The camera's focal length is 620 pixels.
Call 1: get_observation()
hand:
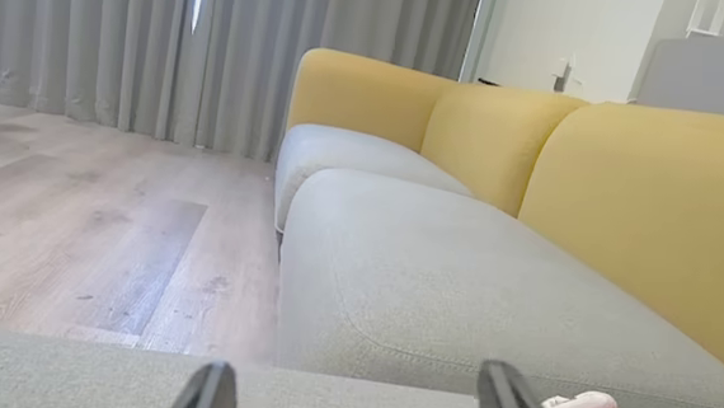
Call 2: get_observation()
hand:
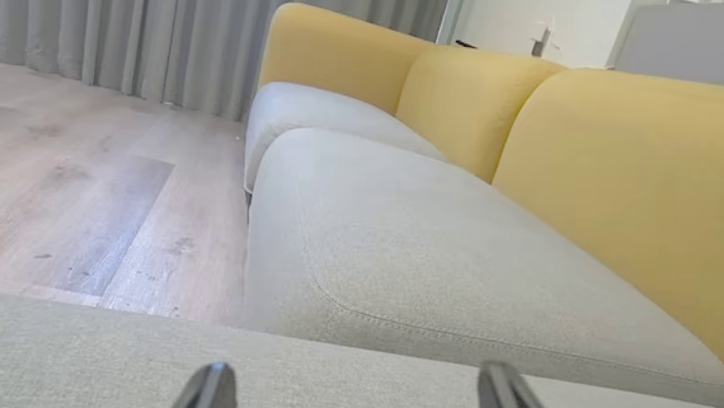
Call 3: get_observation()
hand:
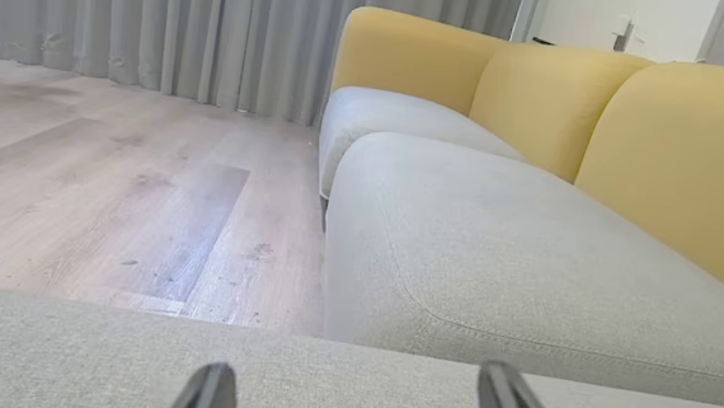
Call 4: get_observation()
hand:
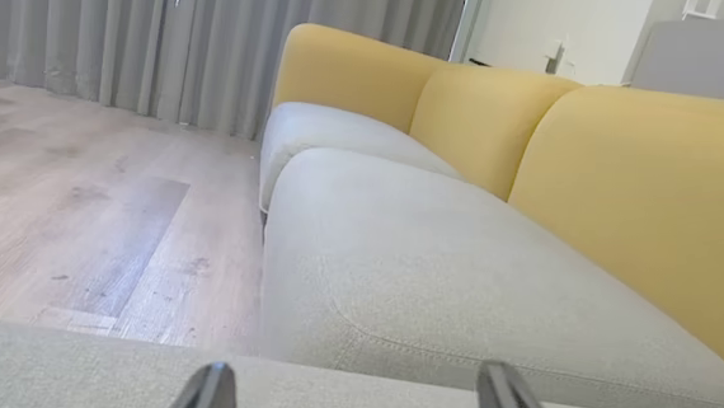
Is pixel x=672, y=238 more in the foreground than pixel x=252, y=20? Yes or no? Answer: yes
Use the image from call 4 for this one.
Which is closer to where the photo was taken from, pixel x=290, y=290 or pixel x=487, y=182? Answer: It looks like pixel x=290, y=290 is nearer.
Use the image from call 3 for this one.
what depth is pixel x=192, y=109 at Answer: It's about 3.27 meters away.
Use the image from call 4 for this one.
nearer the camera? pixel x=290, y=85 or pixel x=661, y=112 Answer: pixel x=661, y=112
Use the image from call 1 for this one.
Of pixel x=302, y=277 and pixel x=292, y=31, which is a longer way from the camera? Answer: I'd go with pixel x=292, y=31.
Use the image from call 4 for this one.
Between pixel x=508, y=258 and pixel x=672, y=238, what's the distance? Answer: Around 0.33 meters.
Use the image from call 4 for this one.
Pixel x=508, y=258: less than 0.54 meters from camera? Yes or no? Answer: no
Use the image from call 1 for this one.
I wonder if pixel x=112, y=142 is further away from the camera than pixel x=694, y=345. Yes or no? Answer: yes
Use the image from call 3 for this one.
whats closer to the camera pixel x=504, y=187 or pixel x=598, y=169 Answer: Pixel x=504, y=187 is in front.
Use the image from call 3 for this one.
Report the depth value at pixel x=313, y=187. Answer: I'd say 2.33 meters.
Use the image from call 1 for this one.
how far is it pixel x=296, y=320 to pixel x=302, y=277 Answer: Estimated: 0.12 meters.
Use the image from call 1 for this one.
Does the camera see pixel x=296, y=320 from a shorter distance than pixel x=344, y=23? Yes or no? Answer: yes
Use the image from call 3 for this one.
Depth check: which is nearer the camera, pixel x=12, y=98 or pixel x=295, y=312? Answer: That's pixel x=295, y=312.
